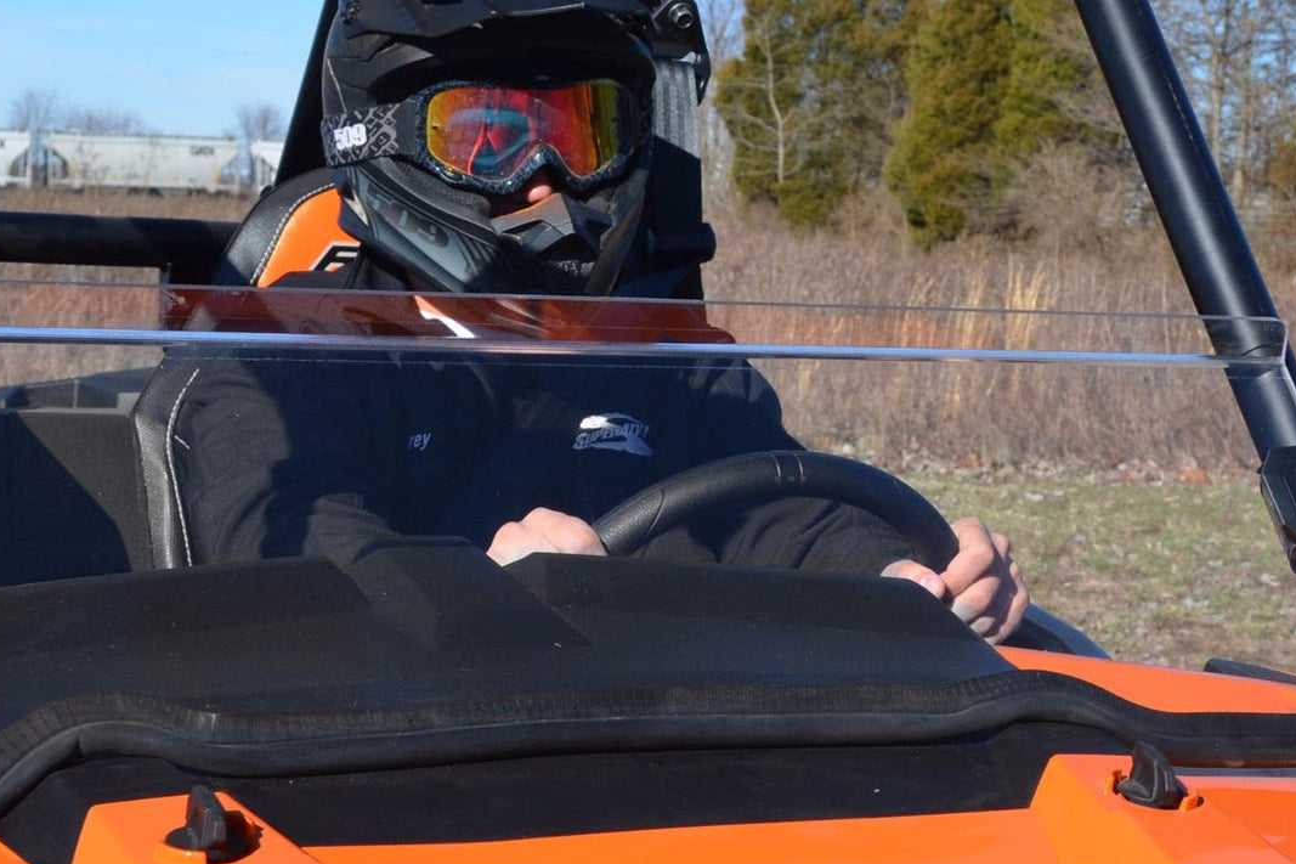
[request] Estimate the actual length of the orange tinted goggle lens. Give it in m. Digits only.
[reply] 0.17
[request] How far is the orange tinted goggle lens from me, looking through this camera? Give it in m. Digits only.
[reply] 2.47
